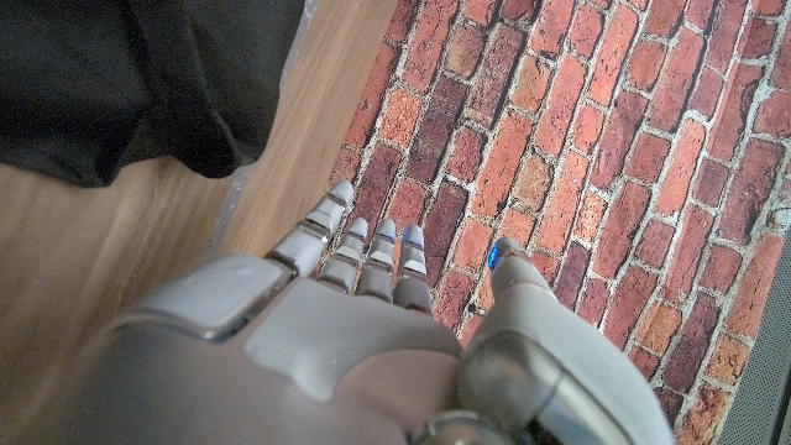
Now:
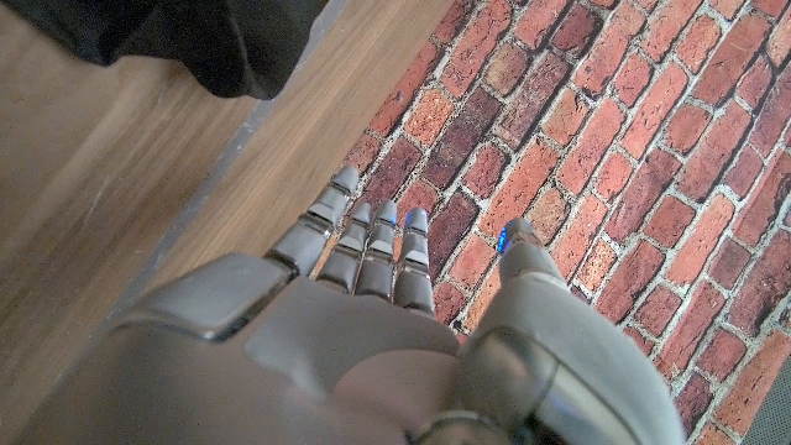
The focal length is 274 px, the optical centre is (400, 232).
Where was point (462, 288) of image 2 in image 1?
[469, 272]
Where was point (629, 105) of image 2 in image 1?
[588, 56]
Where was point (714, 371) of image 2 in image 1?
[717, 286]
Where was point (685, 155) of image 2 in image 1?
[650, 90]
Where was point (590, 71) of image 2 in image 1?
[544, 33]
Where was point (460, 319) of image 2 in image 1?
[473, 302]
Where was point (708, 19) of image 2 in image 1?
out of view
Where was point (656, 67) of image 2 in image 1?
[606, 13]
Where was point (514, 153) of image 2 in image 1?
[490, 131]
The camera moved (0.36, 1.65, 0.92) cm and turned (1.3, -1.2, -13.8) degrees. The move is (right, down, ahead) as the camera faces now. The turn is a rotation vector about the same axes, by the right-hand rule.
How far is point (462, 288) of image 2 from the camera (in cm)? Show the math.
In image 1: (469, 272)
Lens distortion: small
Without the rotation = (469, 272) rotated by (-1.3, 1.2, 13.8) degrees = (463, 295)
Shift in y = 295 - 288 = 7 px, too small to triangulate
Estimated depth: about 50.4 cm
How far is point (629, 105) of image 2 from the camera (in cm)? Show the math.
In image 1: (588, 56)
Lens distortion: small, but non-square pixels can throw off triangulation
Estimated depth: about 51.3 cm
